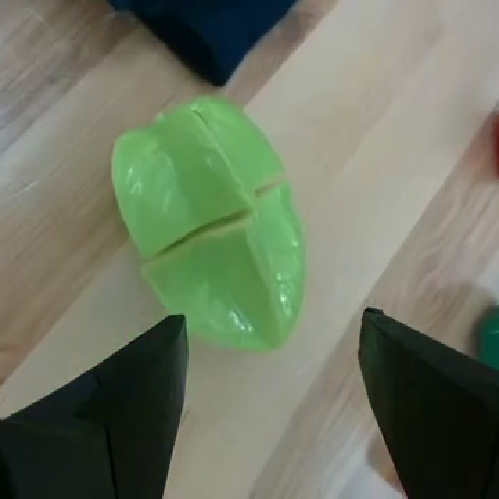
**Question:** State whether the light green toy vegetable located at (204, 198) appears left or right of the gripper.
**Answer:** That's left.

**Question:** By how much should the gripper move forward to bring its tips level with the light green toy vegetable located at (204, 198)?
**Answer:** Around 1.8 cm forward.

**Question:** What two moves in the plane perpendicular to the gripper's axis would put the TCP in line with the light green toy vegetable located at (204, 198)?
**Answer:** Move the gripper 1.6 cm left and 2.9 cm up.

